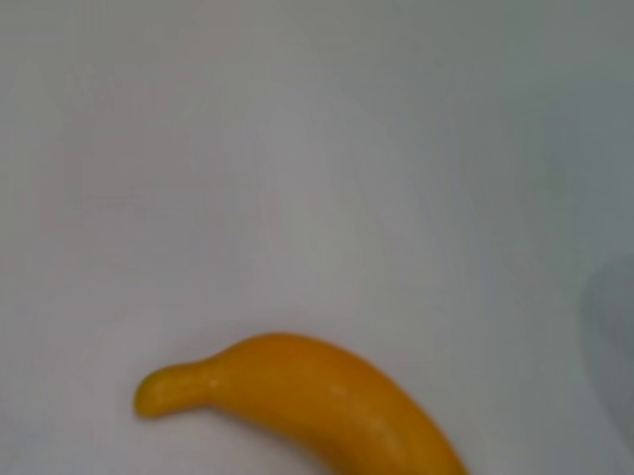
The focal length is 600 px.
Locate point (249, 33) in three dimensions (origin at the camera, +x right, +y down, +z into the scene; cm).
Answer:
(-2.9, -9.8, 28.8)

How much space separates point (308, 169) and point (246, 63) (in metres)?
0.064

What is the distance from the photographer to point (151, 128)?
0.253 m

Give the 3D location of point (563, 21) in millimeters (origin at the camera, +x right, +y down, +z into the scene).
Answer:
(137, -119, 330)

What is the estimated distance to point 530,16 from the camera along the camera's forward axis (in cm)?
32.5

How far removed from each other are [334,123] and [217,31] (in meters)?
0.073

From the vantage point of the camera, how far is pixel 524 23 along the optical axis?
32.2 cm

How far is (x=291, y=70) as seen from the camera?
280mm

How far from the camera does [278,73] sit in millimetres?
278

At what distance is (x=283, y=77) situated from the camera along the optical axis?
0.278 m

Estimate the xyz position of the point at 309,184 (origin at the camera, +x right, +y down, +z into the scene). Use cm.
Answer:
(0.0, -2.3, 25.0)

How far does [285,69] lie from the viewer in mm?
280

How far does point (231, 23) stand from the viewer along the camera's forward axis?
11.39 inches

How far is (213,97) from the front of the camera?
10.49 inches

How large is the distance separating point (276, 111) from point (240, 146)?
0.087 feet
